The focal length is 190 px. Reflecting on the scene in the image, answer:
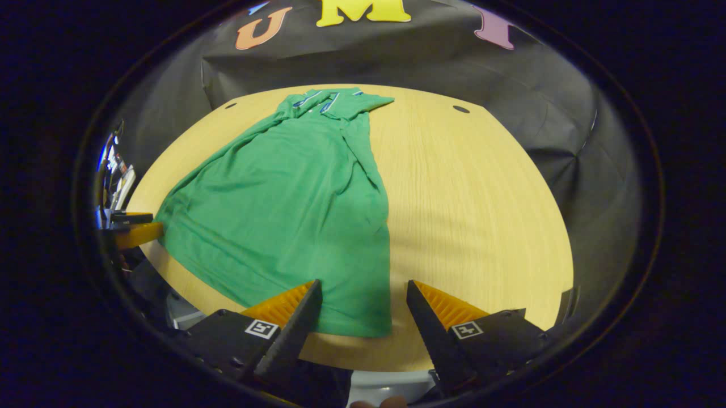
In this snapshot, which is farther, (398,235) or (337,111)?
(337,111)

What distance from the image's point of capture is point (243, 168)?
0.727 ft

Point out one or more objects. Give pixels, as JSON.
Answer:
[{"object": "black cloth wall", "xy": [510, 79]}]

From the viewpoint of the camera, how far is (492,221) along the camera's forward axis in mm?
194

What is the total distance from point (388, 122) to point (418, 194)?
20.1 centimetres

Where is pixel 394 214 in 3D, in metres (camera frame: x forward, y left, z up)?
(0.198, -0.032, -0.007)

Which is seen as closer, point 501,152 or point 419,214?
point 419,214

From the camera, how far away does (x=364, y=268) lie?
0.527 ft

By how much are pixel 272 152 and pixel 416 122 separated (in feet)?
0.92

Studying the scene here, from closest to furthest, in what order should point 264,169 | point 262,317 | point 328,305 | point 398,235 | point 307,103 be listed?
1. point 262,317
2. point 328,305
3. point 398,235
4. point 264,169
5. point 307,103

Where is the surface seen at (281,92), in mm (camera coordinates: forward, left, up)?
(483, 309, 491)

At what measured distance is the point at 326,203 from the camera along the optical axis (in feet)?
0.65

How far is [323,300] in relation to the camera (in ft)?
0.47

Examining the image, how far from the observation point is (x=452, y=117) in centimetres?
36.1

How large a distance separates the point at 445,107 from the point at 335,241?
0.49 m

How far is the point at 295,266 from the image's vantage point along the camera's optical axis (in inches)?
6.22

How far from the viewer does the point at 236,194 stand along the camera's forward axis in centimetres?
19.8

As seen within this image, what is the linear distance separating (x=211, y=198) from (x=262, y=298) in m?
0.18
